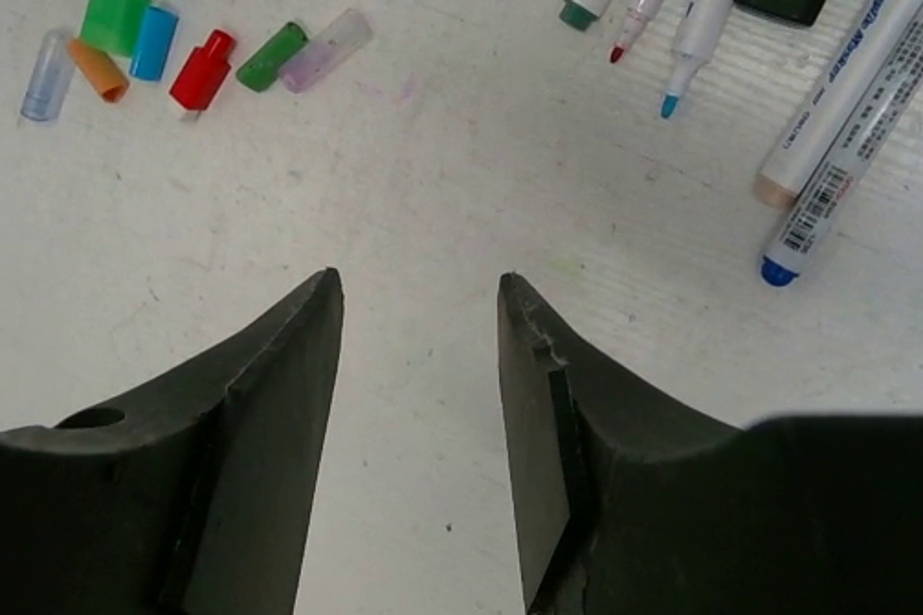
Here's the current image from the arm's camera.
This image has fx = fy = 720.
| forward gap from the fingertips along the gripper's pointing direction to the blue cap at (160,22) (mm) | 167 |
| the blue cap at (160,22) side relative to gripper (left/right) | left |
